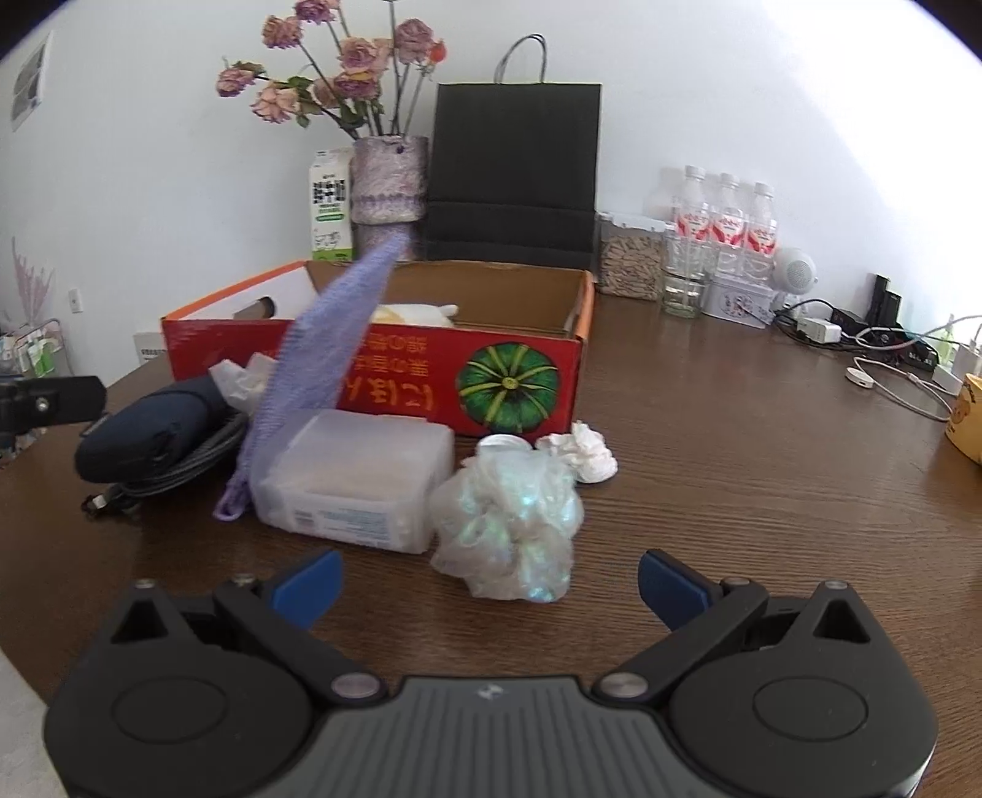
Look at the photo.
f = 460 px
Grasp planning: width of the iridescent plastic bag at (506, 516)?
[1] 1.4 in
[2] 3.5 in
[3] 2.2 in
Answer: 3
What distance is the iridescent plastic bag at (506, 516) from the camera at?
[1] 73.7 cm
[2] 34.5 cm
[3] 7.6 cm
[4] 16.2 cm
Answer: 4
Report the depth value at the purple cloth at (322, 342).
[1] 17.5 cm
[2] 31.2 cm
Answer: 1
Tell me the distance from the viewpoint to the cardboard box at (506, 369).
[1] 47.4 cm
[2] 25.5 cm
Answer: 2
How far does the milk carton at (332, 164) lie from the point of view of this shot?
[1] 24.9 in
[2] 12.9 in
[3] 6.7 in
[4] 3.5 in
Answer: 1
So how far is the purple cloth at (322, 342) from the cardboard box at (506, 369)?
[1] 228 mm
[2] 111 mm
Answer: 2
